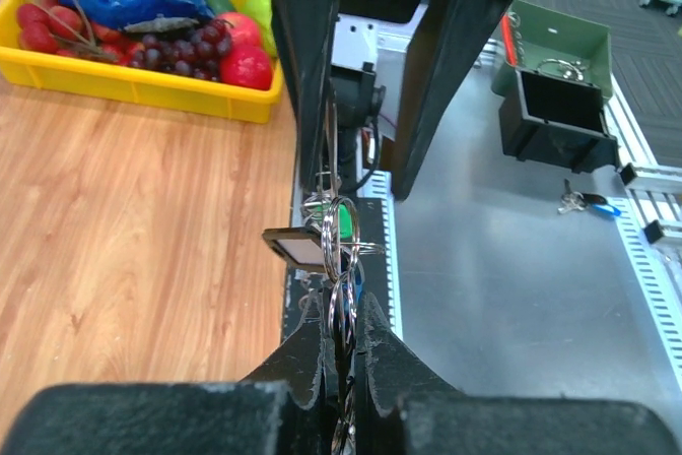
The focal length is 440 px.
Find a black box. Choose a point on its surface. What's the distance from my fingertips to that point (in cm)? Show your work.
Where the fingertips would meet: pixel (345, 299), depth: about 14.9 cm
Black box: pixel (561, 109), depth: about 70.0 cm
Forward = object depth - fingertip depth = 70.0 - 14.9 = 55.1 cm
Right of the fingertips: about 34.1 cm
Down from the fingertips: about -24.0 cm
Total distance = sqrt(forward^2 + right^2 + down^2) = sqrt(55.1^2 + 34.1^2 + (-24.0)^2) = 69.1 cm
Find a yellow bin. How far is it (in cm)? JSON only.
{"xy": [47, 71], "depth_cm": 54.5}
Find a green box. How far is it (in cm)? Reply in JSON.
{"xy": [561, 36], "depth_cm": 81.3}
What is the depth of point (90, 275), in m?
0.460
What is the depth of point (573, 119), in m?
0.708
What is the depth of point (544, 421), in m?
0.033
